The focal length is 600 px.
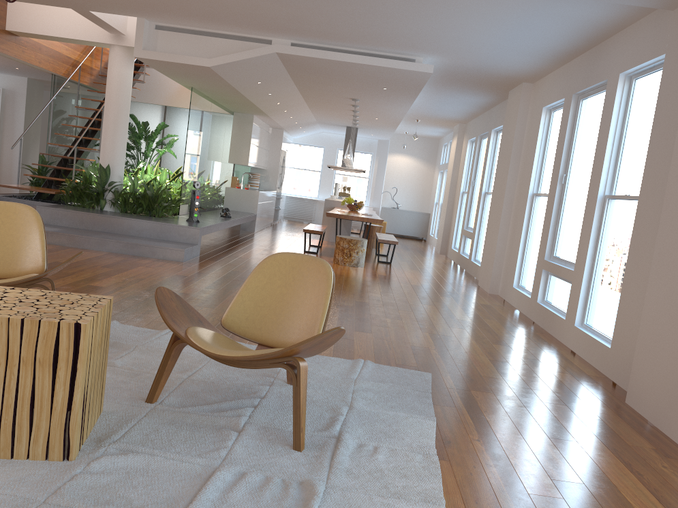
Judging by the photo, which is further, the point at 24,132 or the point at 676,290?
the point at 24,132

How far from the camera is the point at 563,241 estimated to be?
5.93 meters

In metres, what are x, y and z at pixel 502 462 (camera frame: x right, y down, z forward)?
(0.73, 0.93, 2.69)

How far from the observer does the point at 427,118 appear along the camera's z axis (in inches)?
478

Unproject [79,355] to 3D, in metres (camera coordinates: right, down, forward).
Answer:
(-0.92, 0.36, 2.15)

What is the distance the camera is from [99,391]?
2530mm

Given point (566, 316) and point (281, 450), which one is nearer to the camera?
point (281, 450)

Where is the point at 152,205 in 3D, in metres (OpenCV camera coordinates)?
(-2.52, -0.66, 8.20)

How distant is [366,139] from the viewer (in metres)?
16.7

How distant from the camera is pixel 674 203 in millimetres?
3580

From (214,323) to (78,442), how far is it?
7.31 ft

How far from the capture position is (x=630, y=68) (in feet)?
15.6

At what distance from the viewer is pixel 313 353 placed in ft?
9.00

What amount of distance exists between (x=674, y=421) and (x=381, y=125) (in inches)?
410

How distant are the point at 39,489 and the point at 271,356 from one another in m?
0.93

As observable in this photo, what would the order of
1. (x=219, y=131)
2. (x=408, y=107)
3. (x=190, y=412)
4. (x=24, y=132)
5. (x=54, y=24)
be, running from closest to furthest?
(x=190, y=412)
(x=54, y=24)
(x=24, y=132)
(x=408, y=107)
(x=219, y=131)

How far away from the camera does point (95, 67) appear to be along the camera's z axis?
10.8 meters

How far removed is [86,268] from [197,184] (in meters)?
2.65

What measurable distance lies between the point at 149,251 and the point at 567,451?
213 inches

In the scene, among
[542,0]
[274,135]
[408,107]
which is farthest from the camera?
[274,135]

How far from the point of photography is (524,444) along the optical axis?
2.93m

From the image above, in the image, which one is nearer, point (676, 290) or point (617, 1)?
point (676, 290)

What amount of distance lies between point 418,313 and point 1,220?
3.64m
